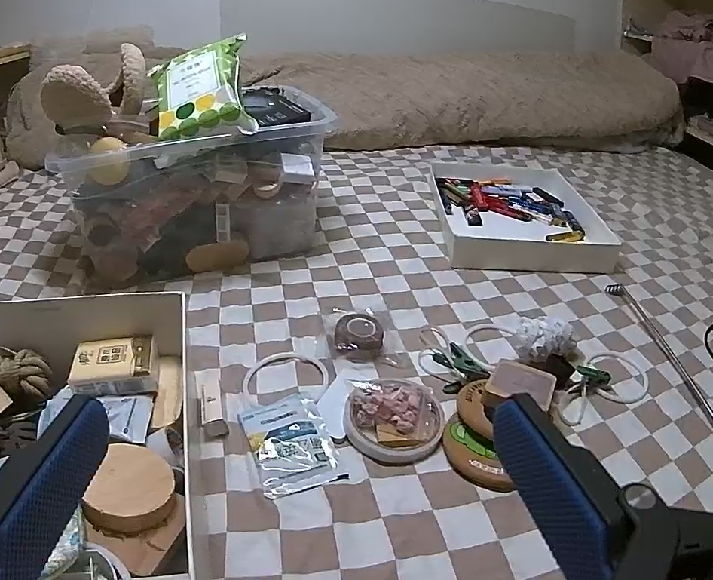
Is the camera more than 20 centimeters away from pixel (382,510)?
yes
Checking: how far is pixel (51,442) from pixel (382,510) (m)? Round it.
About 0.29 meters, straight-line.
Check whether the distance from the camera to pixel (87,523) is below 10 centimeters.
no
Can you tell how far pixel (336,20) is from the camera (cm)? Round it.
I'd estimate 118 centimeters.
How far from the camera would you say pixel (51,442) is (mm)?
Depth: 79 millimeters.
